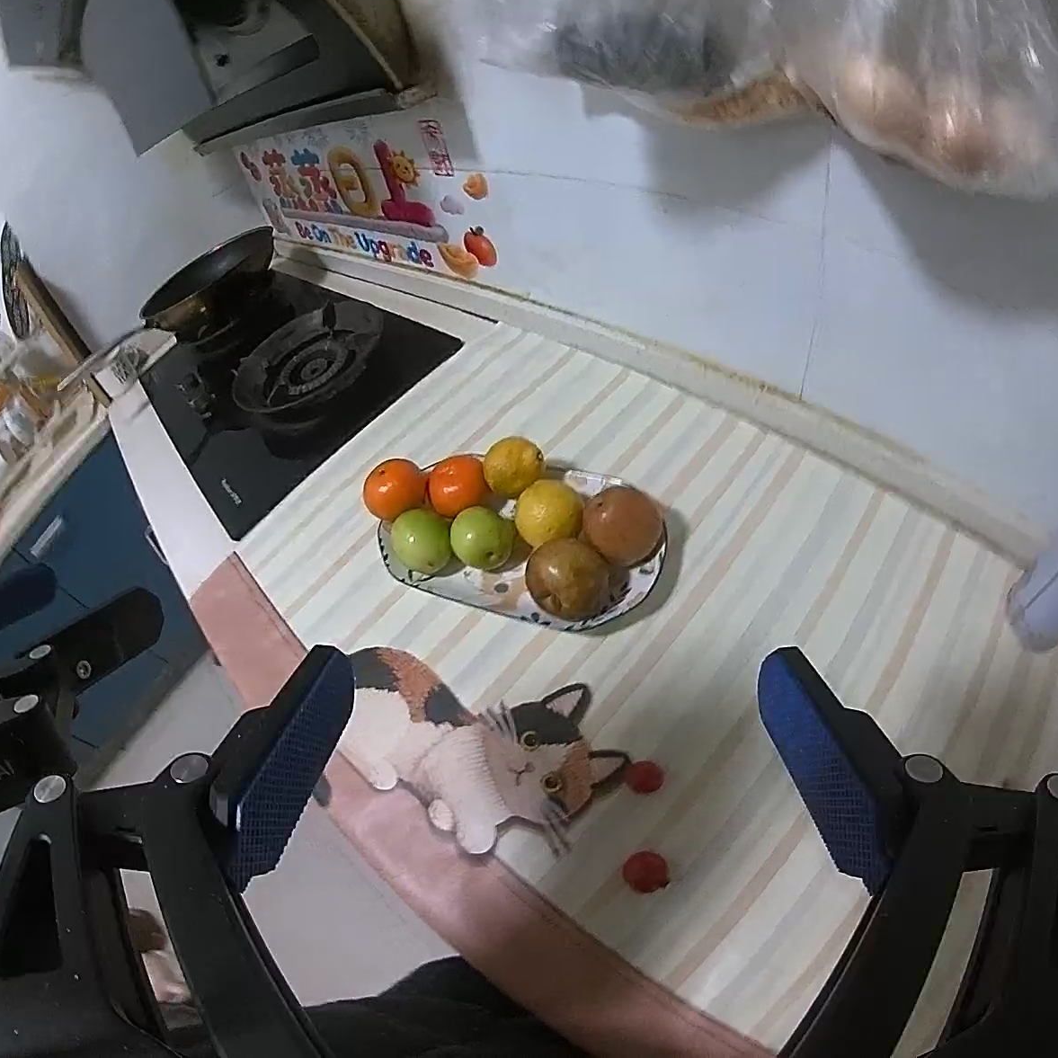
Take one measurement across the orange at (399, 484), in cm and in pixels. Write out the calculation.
Real size ≈ 6.2 cm
Edge pixels: (364, 504), (422, 472)
Apparent size = √((422 - 364)² + (504 - 472)²) = 66 px
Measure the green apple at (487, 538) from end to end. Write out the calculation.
Real size ≈ 5.4 cm
Edge pixels: (451, 531), (511, 544)
Apparent size = √((511 - 451)² + (544 - 531)²) = 61 px
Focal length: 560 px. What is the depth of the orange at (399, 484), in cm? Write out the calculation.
Depth = focal length × real size / apparent size = 560 × 6.2 / 66 = 52.6 cm
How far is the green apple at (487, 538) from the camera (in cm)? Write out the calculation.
Depth = focal length × real size / apparent size = 560 × 5.4 / 61 = 49.6 cm
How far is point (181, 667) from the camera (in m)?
1.334
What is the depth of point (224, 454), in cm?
69.3
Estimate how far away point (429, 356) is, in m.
0.728
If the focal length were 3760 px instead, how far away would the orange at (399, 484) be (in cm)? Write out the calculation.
Depth = focal length × real size / apparent size = 3760 × 6.2 / 66 = 353.2 cm
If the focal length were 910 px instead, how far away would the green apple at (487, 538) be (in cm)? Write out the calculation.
Depth = focal length × real size / apparent size = 910 × 5.4 / 61 = 80.6 cm
